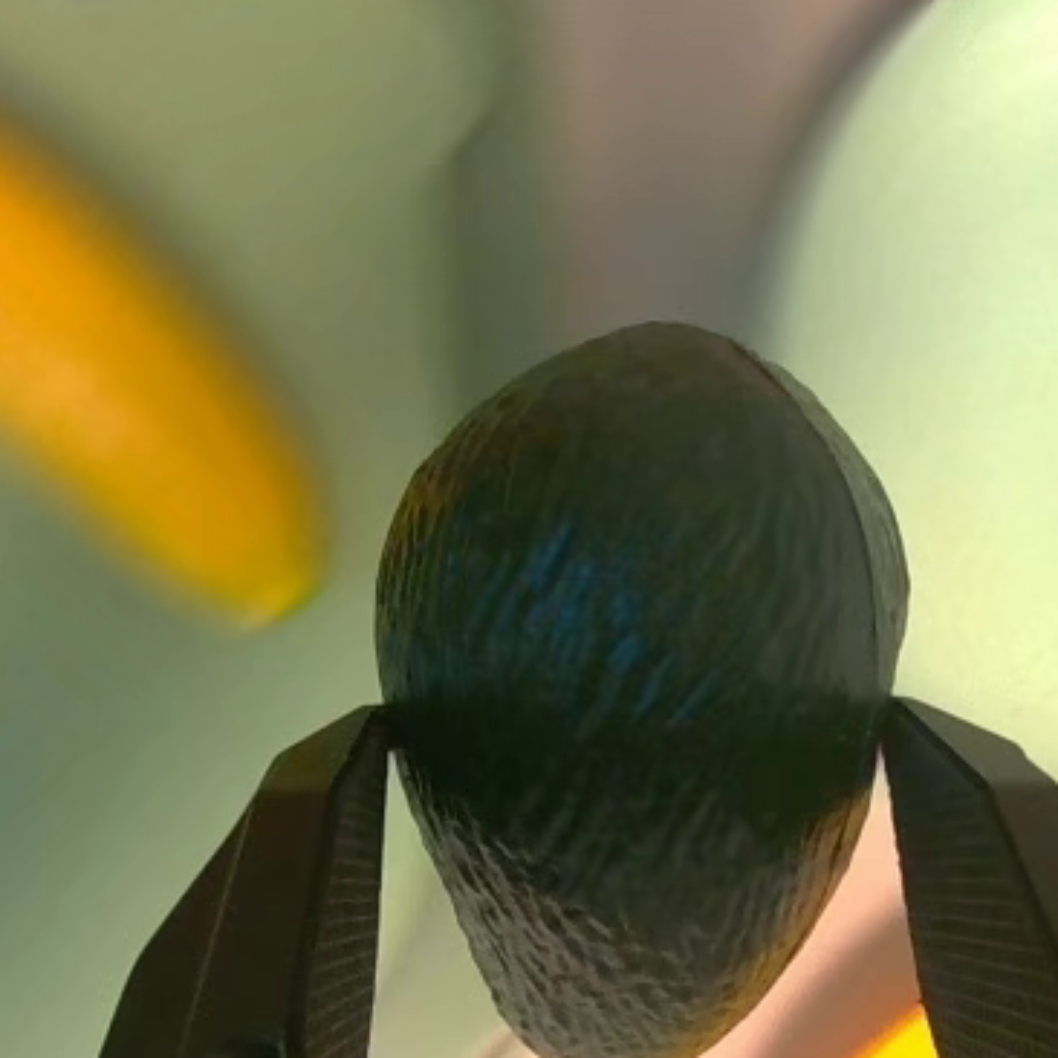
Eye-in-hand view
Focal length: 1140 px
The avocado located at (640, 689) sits 11.3 cm from the camera.
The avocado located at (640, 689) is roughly 6.4 cm across.
